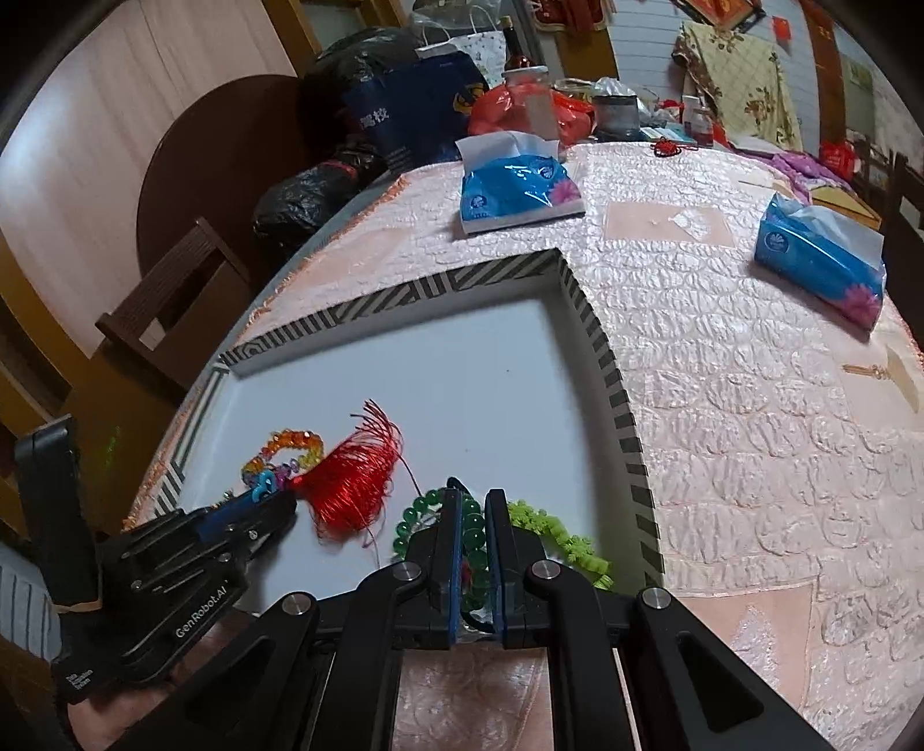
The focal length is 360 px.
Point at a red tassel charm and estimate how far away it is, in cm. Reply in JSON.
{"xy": [345, 491], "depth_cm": 17.3}
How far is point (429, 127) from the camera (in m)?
0.568
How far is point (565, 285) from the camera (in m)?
0.221
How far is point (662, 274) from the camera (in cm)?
23.7
